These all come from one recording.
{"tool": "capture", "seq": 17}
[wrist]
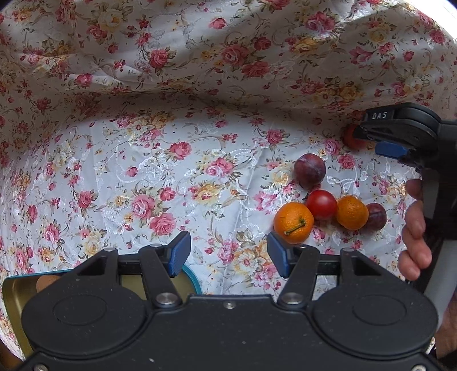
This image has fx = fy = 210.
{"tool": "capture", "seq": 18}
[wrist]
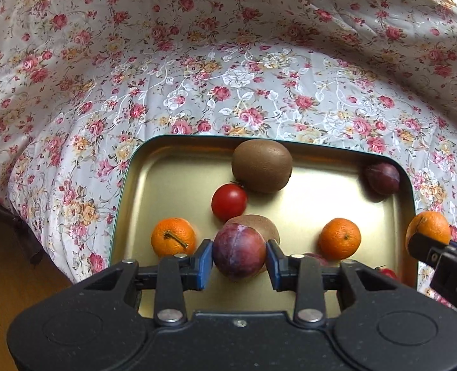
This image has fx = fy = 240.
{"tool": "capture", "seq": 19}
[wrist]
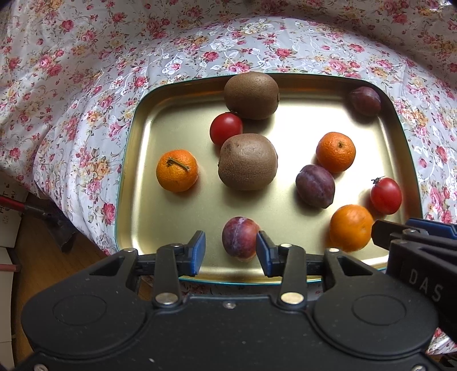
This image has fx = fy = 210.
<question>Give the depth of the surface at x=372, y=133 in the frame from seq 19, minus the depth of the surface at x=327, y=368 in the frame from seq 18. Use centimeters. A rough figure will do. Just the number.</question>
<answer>17</answer>
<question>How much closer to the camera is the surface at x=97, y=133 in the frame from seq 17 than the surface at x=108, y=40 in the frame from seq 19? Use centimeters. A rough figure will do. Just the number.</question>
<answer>7</answer>
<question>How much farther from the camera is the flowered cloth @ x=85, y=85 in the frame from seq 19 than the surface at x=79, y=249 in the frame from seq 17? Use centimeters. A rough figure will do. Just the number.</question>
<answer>12</answer>
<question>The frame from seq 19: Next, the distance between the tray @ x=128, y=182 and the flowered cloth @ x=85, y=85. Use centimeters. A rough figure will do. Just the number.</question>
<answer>29</answer>
